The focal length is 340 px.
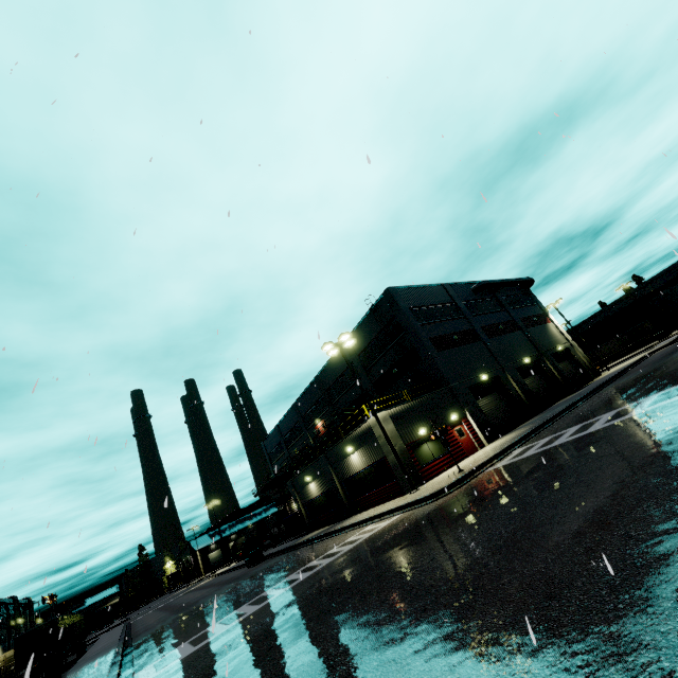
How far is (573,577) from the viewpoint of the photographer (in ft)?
12.5

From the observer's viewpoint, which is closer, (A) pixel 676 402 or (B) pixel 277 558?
(A) pixel 676 402

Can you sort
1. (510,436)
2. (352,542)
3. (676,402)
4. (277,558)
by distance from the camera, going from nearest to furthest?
(676,402) → (352,542) → (510,436) → (277,558)

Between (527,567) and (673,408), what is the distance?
765cm

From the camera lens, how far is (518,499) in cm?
798

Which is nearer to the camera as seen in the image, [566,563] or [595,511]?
[566,563]

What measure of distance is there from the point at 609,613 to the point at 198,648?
1154 centimetres

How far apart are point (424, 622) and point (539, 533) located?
2.37m

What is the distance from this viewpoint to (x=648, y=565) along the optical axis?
3361mm

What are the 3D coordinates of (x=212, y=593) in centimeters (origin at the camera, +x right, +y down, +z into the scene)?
(-940, 1892, 2517)

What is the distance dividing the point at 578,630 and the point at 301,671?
410cm

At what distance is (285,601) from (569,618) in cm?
946

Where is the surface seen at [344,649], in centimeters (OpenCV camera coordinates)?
(9, 456, 497)

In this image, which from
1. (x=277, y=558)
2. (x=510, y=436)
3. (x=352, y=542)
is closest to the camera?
(x=352, y=542)

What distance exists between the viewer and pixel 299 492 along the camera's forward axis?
32.1m

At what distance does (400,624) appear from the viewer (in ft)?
15.9

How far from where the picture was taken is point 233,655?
7.52 metres

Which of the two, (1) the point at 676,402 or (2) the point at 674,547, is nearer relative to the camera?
(2) the point at 674,547

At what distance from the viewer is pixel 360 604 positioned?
652 cm

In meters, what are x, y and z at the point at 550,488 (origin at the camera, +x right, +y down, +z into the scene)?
(4.69, 3.32, 7.52)

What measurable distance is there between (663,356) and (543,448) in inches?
816

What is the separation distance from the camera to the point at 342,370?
37375 millimetres

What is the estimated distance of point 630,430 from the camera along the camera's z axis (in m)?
8.88
